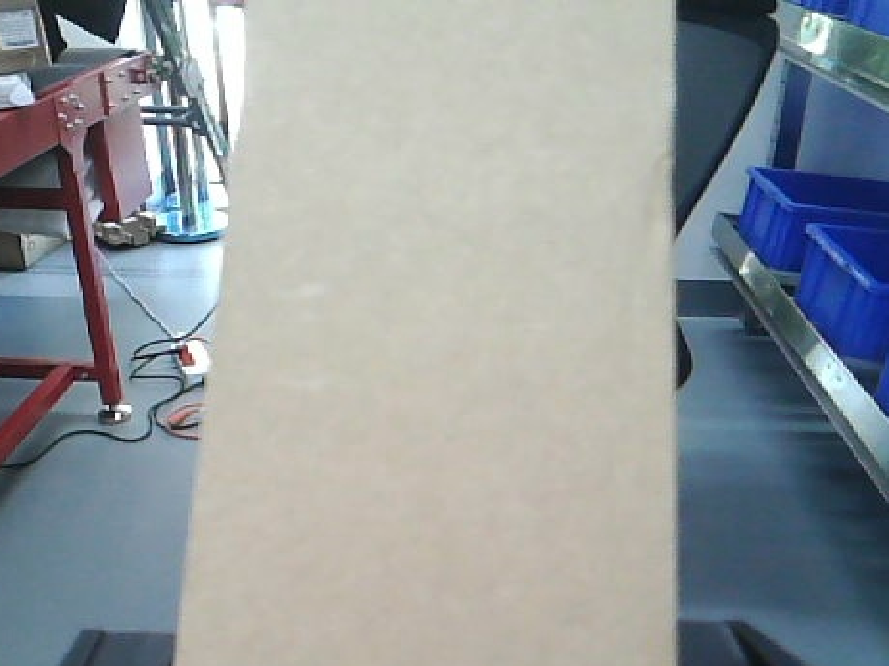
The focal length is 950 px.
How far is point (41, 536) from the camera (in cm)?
199.1
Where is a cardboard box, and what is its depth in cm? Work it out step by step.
Pixel: (431, 482)
Endpoints: (198, 460), (674, 460)
Size in the image = 674 − 198 = 476 px
True size ≈ 4.2 cm
Distance from the camera = focal length × true size / size in the image = 950 × 4.2 / 476 = 8.4 cm
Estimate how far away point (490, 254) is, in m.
0.087
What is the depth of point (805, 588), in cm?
180.9
